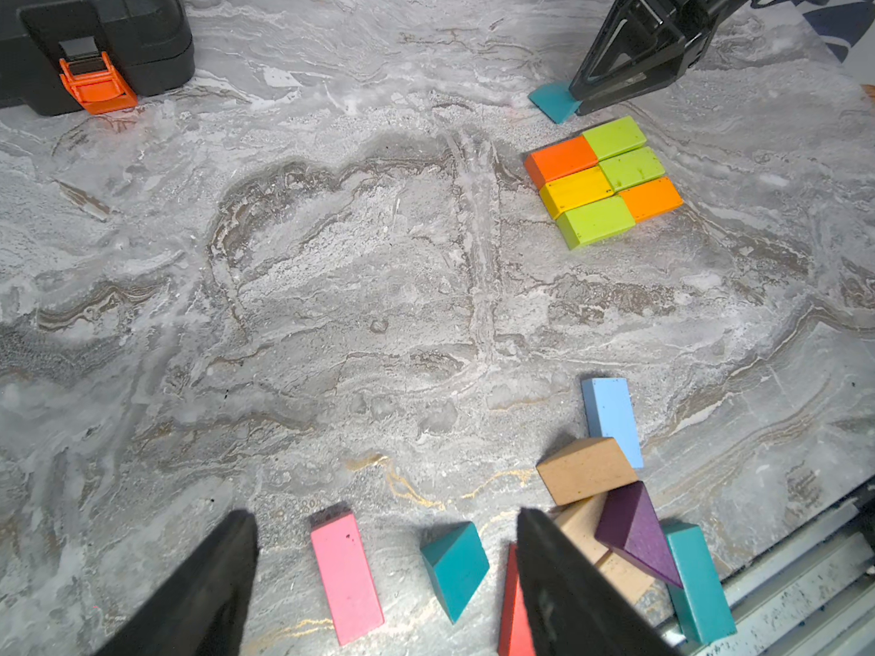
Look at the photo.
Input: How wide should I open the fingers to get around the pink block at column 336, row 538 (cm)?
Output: 2.9 cm
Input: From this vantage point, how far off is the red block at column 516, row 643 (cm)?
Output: 24.3 cm
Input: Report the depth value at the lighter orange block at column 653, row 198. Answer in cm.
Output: 35.1 cm
